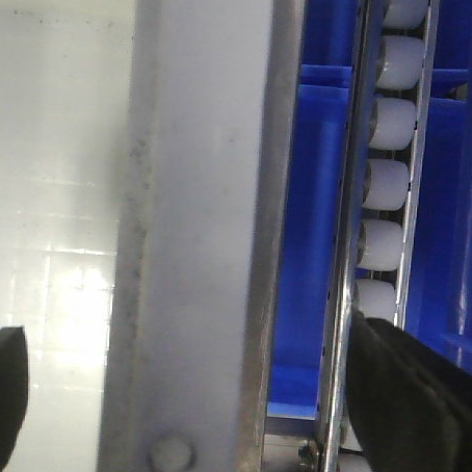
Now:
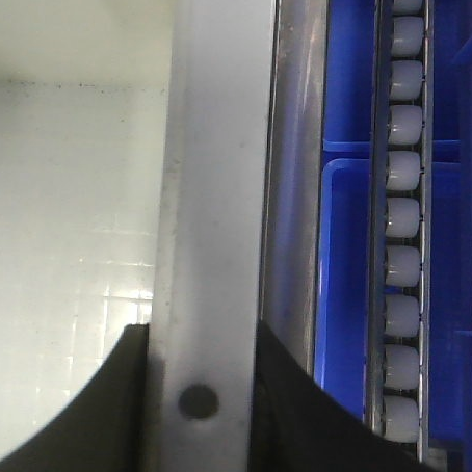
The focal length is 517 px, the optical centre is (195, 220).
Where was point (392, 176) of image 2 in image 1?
[379, 129]
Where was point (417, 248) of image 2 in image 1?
[399, 220]
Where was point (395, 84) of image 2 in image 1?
[392, 7]
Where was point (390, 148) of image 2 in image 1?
[377, 90]
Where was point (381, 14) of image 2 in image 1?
out of view
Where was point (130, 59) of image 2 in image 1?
out of view
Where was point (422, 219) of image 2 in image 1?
[408, 185]
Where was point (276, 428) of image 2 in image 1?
on the gripper
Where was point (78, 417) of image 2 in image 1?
on the gripper
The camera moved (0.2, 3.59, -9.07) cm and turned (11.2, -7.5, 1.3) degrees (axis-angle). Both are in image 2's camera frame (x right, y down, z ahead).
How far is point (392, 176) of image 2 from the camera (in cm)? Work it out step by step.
Same point in image 1: (379, 129)
Lens distortion: small
With the camera's turn undone = (379, 129) rotated by (-11.2, 7.5, -1.3) degrees = (455, 224)
Parallax in x = 455 − 392 = 63 px
Pixels from centre = 455 − 195 = 260 px
Depth = (focal length × move right − pixels from centre × move ahead) / parallax = (517 × 0.2 − 260 × (-9.07)) / 63 = (103.4 − (-2358.2)) / 63 = 2461.6 / 63 = 39.1 cm
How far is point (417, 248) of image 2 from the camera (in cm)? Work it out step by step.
Same point in image 1: (399, 220)
Lens distortion: small
With the camera's turn undone = (399, 220) rotated by (-11.2, 7.5, -1.3) degrees = (488, 320)
Parallax in y = 320 − 248 = 72 px
Pixels from centre = 320 − 220 = 100 px
Depth = (focal length × move down − pixels from centre × move ahead) / parallax = (517 × 3.59 − 100 × (-9.07)) / 72 = (1856.03 − (-907)) / 72 = 2763.03 / 72 = 38.4 cm
